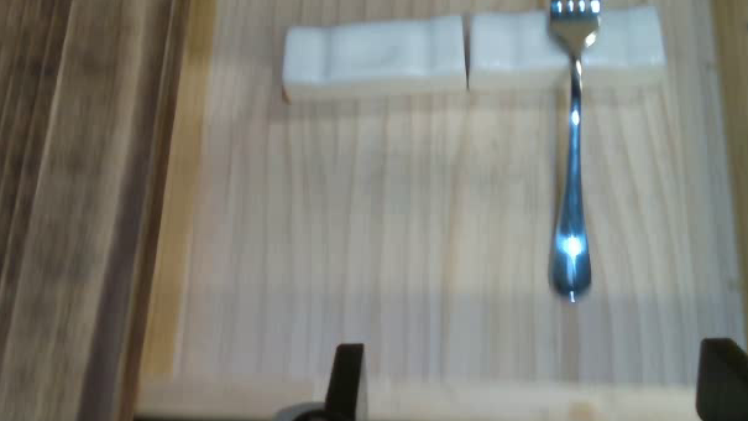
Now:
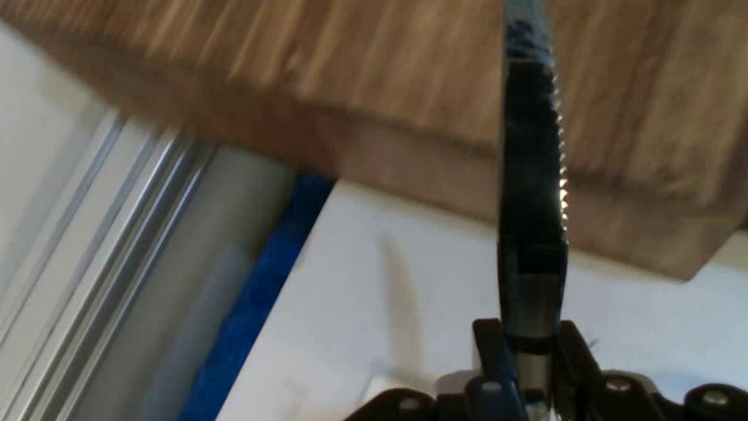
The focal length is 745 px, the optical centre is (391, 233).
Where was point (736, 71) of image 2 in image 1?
[73, 334]
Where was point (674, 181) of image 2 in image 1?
out of view
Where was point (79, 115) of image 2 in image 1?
out of view
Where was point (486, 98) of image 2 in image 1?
out of view
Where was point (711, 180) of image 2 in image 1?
out of view
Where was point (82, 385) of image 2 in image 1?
out of view
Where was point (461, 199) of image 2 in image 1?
out of view
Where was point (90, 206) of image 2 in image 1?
out of view
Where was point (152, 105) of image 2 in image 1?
out of view
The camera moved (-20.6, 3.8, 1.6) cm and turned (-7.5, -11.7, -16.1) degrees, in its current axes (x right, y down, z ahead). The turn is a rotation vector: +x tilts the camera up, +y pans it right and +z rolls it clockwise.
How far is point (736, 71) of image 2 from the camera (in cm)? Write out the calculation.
In image 1: (73, 334)
Lens distortion: small
Without the rotation = (73, 334) rotated by (7.5, 11.7, 16.1) degrees = (238, 168)
Parallax in x = 238 - 736 = -498 px
Pixels from centre = 238 - 391 = -153 px
Depth = (focal length × move right - pixels from centre × move ahead) / parallax = (745 × (-20.6) - (-153) × 1.6) / (-498) = (-15347 - (-244.8)) / (-498) = -15102.2 / (-498) = 30.3 cm
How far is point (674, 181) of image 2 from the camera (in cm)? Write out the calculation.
In image 1: out of view, so can't triangulate
Estimated depth ≈ 30.5 cm
